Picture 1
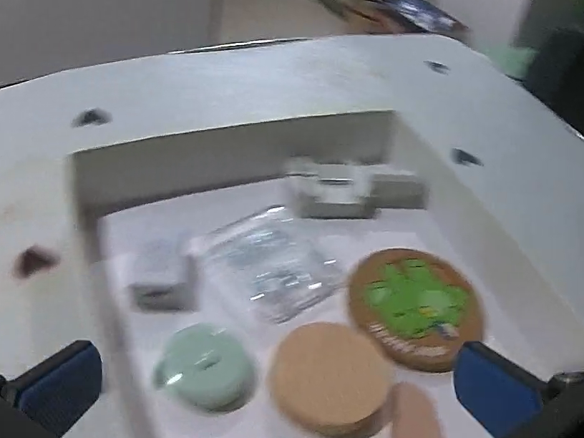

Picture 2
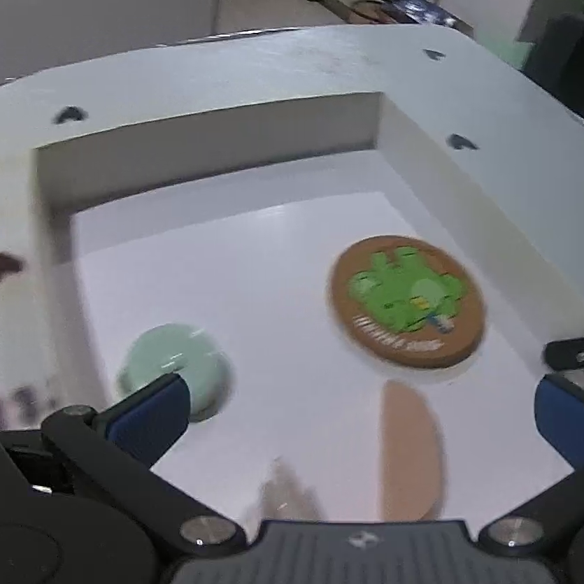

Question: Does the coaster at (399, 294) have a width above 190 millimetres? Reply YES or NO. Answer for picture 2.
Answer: NO

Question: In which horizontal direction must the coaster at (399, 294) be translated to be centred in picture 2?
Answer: left

